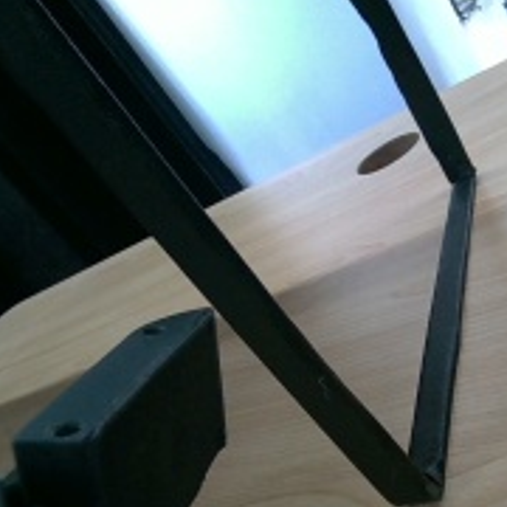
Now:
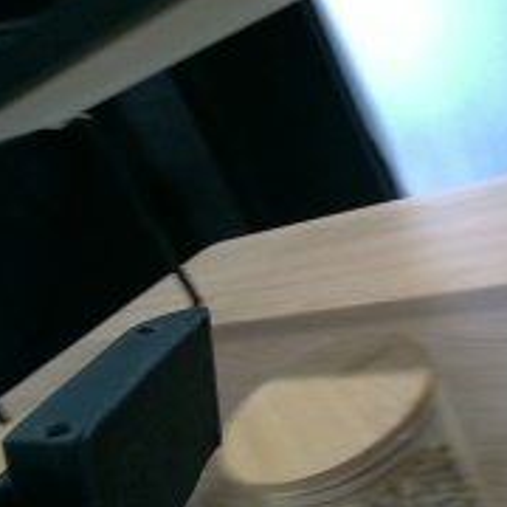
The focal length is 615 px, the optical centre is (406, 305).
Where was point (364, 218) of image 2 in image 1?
[155, 245]
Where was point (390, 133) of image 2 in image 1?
[227, 140]
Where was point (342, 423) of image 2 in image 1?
out of view
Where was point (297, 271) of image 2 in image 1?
[78, 324]
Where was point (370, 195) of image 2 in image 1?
hidden
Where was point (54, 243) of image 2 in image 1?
out of view
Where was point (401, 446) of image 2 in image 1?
out of view
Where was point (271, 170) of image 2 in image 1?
[102, 204]
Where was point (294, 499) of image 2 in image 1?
out of view
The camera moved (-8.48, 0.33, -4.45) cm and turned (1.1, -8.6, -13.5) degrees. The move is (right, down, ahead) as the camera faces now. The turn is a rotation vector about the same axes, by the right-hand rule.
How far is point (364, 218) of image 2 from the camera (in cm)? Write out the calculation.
In image 1: (155, 245)
Lens distortion: small
With the camera's turn undone = (155, 245) rotated by (-1.1, 8.6, 13.5) degrees = (275, 216)
Parallax in x = 275 − 364 = -89 px
Pixels from centre = 275 − 406 = -131 px
Depth = (focal length × move right − pixels from centre × move ahead) / parallax = (615 × (-8.48) − (-131) × (-4.45)) / (-89) = (-5215.2 − 582.95) / (-89) = -5798.15 / (-89) = 65.1 cm
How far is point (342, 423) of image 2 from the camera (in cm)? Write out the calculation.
In image 1: out of view, so can't triangulate
Depth ≈ 16.6 cm
